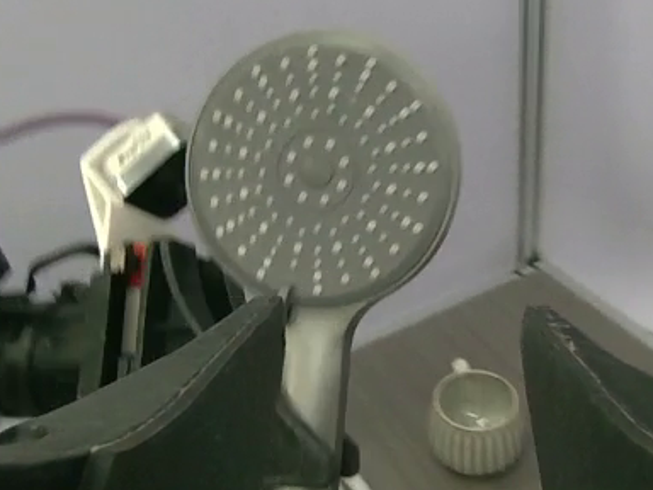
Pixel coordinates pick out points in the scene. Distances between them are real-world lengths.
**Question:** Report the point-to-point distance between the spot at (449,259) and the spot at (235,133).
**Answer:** around 71.4 cm

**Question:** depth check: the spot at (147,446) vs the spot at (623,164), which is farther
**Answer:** the spot at (623,164)

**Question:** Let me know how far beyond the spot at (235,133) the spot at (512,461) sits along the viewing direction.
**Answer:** around 40.2 cm

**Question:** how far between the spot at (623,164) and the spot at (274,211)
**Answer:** around 64.0 cm

